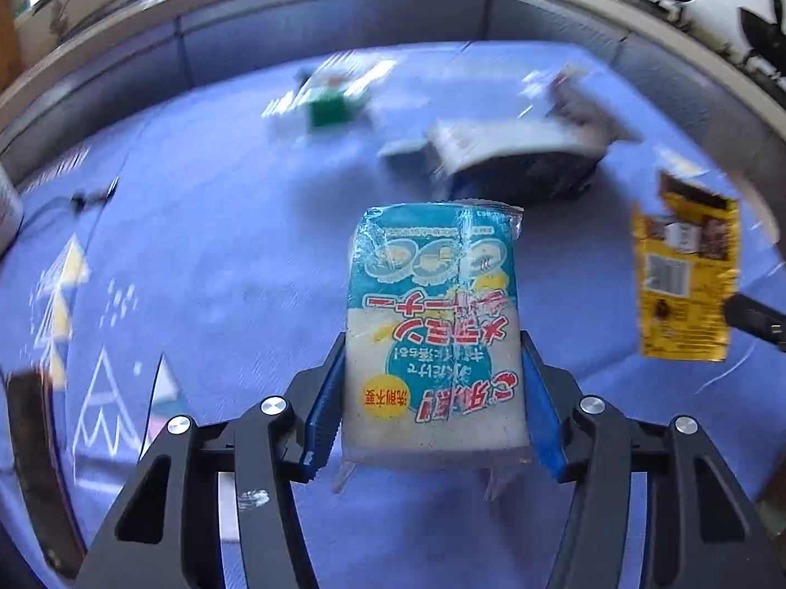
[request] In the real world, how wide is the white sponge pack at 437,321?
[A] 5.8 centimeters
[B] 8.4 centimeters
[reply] [A] 5.8 centimeters
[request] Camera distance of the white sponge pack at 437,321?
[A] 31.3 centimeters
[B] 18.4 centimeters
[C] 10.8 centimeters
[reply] [C] 10.8 centimeters
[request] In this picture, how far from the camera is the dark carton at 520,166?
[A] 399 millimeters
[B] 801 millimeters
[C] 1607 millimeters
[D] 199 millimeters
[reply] [D] 199 millimeters
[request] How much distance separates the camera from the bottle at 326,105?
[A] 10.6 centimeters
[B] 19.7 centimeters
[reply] [B] 19.7 centimeters
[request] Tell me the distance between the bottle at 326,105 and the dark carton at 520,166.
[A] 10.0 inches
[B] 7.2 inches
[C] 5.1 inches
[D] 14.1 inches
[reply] [C] 5.1 inches
